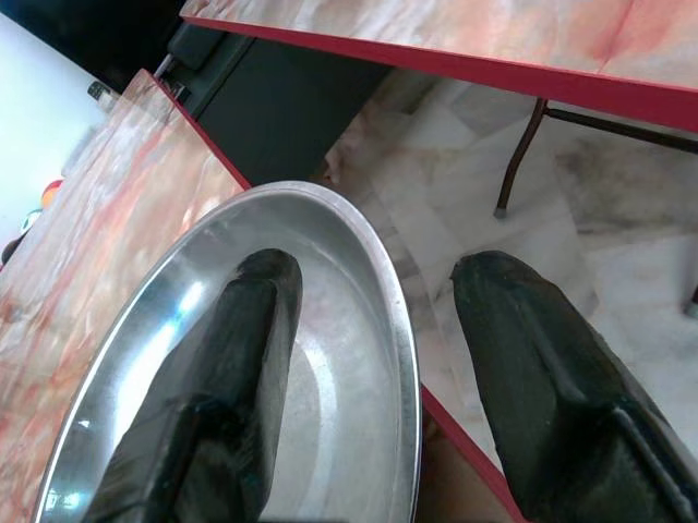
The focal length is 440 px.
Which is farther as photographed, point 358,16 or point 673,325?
point 673,325

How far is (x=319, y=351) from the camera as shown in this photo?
0.171 metres

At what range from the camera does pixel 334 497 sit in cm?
14.1

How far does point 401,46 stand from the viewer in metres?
0.211

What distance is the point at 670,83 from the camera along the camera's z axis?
0.115m

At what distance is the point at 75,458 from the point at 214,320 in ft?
0.628

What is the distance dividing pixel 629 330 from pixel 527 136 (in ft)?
1.410

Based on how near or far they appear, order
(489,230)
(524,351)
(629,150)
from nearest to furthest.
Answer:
(524,351) < (629,150) < (489,230)

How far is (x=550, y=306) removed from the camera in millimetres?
70

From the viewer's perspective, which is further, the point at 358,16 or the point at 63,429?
the point at 358,16

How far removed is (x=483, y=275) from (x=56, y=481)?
216mm

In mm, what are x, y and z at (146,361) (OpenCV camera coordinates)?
(-102, 53, 224)

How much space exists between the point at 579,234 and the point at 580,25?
85.3 centimetres

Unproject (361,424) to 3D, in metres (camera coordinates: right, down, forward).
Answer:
(0.005, 0.055, 0.144)

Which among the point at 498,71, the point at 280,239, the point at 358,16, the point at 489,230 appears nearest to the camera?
the point at 498,71

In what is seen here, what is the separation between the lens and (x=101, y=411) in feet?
0.708

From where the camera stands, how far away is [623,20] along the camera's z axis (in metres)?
0.131

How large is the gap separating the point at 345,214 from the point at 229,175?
0.172 meters

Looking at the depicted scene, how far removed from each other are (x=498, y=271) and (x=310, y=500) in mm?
110

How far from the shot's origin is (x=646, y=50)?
12.2 cm

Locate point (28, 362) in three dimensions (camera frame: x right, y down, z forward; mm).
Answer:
(-322, 108, 447)

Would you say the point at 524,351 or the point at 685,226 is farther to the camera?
the point at 685,226

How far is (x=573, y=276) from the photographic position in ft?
2.857
